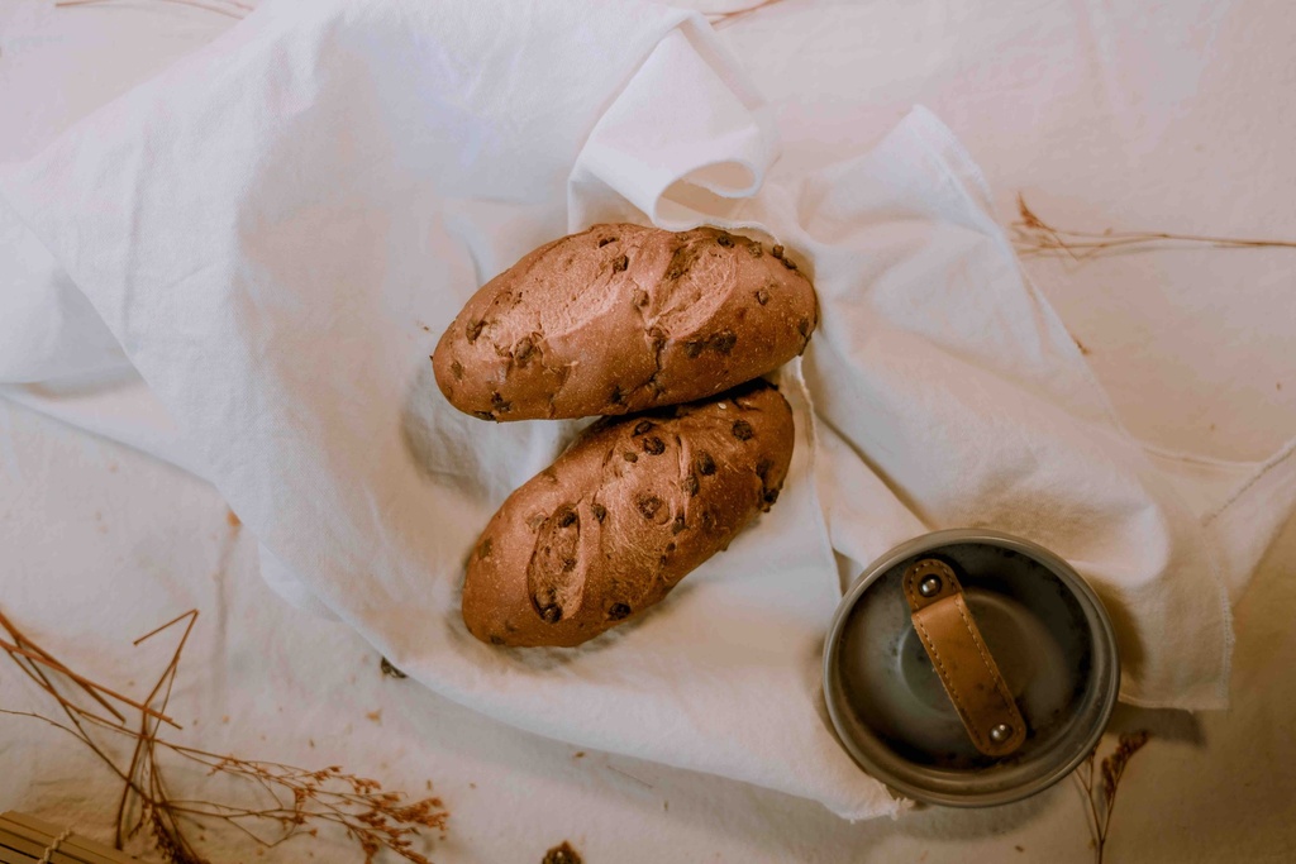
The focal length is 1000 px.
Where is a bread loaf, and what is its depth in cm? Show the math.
Location: (625, 325)
Edge pixels: (433, 359), (811, 289)
Span in the image = sqrt((811 - 433)**2 + (359 - 289)**2) = 384 px
Physical span ~ 14.6 cm
Depth = focal length * physical span / span in the image = 1000 * 14.6 / 384 = 38.0 cm
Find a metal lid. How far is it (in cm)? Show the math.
Location: (1016, 638)
Edge pixels: (827, 705), (1115, 638)
Span in the image = sqrt((1115 - 827)**2 + (705 - 638)**2) = 296 px
Physical span ~ 12.3 cm
Depth = focal length * physical span / span in the image = 1000 * 12.3 / 296 = 41.6 cm
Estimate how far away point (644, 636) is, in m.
0.439
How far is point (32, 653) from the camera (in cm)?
44.1
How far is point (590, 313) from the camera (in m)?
0.374
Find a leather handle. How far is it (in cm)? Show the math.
Location: (962, 657)
Edge pixels: (918, 561), (1009, 753)
Span in the image = sqrt((1009 - 918)**2 + (753 - 561)**2) = 212 px
Physical span ~ 8.3 cm
Depth = focal length * physical span / span in the image = 1000 * 8.3 / 212 = 39.2 cm
